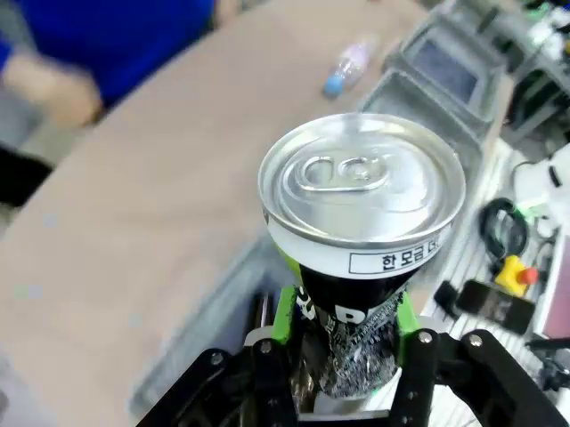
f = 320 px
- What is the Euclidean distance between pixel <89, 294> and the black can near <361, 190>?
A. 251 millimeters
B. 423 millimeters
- B. 423 millimeters
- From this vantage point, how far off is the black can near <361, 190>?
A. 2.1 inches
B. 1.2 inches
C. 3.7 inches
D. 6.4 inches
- C. 3.7 inches
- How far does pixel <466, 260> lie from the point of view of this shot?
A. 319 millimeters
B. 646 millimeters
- B. 646 millimeters
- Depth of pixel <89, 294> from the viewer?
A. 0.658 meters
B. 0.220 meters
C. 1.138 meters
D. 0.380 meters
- D. 0.380 meters
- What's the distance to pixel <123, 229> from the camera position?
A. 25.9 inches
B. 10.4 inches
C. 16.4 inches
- C. 16.4 inches
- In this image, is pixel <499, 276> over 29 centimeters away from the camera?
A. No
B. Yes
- B. Yes
